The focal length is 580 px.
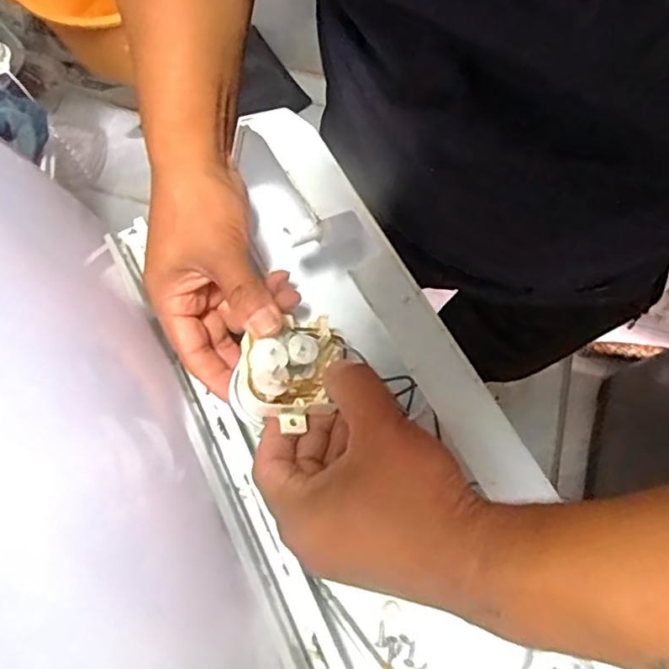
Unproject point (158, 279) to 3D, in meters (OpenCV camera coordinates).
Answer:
(-0.109, -0.036, 0.358)

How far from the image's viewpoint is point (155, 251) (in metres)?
0.36

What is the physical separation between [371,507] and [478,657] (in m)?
0.17

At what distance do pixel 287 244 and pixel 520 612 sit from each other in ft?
0.91

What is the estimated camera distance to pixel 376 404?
0.29m

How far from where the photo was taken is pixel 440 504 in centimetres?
26.2

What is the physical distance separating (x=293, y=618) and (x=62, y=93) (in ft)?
4.04

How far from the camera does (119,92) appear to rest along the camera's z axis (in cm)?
135.7

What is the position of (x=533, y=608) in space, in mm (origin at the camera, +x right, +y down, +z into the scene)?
(76, 102, 237)

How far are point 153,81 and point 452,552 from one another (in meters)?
0.31

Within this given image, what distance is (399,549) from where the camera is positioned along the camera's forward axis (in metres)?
0.26

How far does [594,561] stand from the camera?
0.23 meters

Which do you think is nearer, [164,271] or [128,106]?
[164,271]

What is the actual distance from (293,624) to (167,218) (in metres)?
0.25

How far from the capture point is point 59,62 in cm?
118.8

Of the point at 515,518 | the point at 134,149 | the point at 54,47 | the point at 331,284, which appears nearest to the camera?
the point at 515,518

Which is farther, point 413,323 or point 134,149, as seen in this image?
point 134,149

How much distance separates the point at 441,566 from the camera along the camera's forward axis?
9.92 inches

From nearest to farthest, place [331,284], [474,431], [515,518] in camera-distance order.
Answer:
[515,518] → [474,431] → [331,284]

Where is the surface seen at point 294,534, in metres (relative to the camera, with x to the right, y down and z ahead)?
(-0.019, 0.091, 0.290)

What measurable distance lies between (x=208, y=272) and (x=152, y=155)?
0.271ft

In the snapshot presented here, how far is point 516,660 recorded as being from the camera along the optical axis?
0.36 metres

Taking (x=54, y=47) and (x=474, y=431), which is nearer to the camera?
(x=474, y=431)
